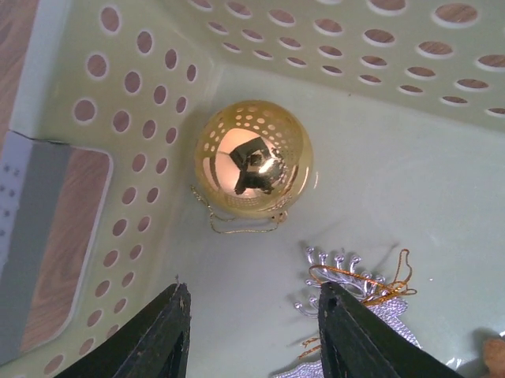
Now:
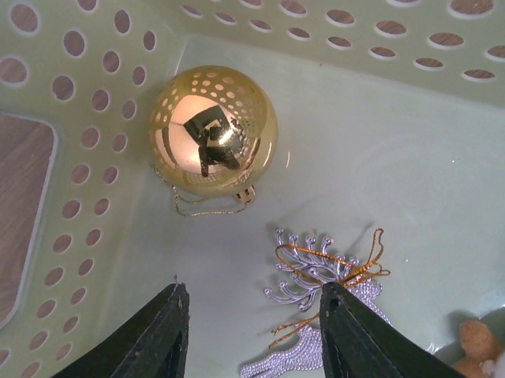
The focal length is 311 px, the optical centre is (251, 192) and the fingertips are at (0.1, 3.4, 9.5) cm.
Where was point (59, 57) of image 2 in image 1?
[120, 95]
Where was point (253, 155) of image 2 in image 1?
[291, 182]
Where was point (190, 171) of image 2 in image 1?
[232, 194]
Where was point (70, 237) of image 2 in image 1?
[117, 252]
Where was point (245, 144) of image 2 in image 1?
[285, 171]
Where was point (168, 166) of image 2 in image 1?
[212, 189]
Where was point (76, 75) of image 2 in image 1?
[131, 109]
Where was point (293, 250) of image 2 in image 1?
[323, 269]
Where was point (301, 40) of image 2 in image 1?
[333, 75]
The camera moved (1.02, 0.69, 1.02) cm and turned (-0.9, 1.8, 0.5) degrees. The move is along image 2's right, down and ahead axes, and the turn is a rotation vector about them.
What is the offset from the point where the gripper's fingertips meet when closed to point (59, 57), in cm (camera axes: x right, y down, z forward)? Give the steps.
In image 1: (120, 95)
Lens distortion: small
Without the rotation = (120, 95) rotated by (0.9, -1.8, -0.5) degrees = (107, 89)
Parallax in x = 107 - 59 = 48 px
Pixels from centre = 107 - 251 = -144 px
Depth = (focal length * move right - pixels from centre * move ahead) / parallax = (311 * 1.02 - (-144) * 1.02) / 48 = (317.22 - (-146.88)) / 48 = 464.1 / 48 = 9.7 cm
Right of the camera ≈ -6.1 cm
Down from the camera ≈ -4.3 cm
Offset = (right, down, depth) - fingertips = (-6.1, -4.3, 9.7) - (0.1, 3.4, 9.5) = (-6.2, -7.7, 0.2) cm
Would the fingertips close on that exact spot? no
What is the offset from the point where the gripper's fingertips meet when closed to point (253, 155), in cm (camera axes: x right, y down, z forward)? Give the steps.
In image 1: (291, 182)
Lens distortion: small
Without the rotation = (291, 182) rotated by (0.9, -1.8, -0.5) degrees = (281, 177)
Parallax in x = 281 - 253 = 28 px
Pixels from centre = 281 - 251 = 30 px
Depth = (focal length * move right - pixels from centre * move ahead) / parallax = (311 * 1.02 - 30 * 1.02) / 28 = (317.22 - 30.6) / 28 = 286.62 / 28 = 10.2 cm
Right of the camera = (x - centre x) * depth / focal length = (253 - 251) * 10.2 / 311 = 0.1 cm
Down from the camera = (y - centre y) * depth / focal length = (155 - 192) * 10.2 / 311 = -1.2 cm
Offset = (right, down, depth) - fingertips = (0.1, -1.2, 10.2) - (0.1, 3.4, 9.5) = (0.0, -4.6, 0.7) cm
Would the fingertips close on that exact spot? no
